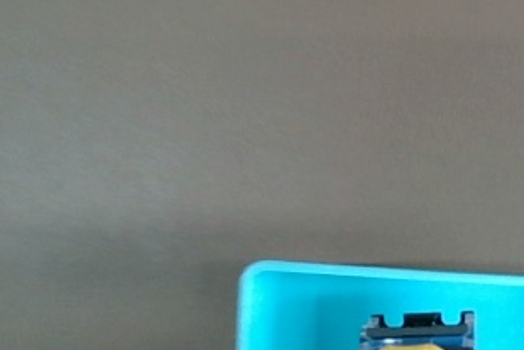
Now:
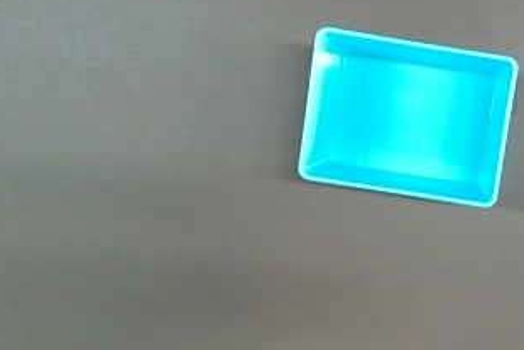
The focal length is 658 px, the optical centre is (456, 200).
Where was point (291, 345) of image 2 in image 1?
out of view
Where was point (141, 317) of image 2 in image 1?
out of view
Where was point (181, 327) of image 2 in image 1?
out of view
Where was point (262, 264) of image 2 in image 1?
out of view
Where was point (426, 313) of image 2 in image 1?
out of view
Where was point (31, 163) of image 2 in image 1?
out of view
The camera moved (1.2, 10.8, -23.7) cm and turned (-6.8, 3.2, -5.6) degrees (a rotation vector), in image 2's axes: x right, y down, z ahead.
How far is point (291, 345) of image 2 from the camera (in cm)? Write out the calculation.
Match in image 1: out of view, so can't triangulate
Depth by eye ≈ 55.2 cm
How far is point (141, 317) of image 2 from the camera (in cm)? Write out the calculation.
Match in image 1: out of view, so can't triangulate
Depth by eye ≈ 54.6 cm
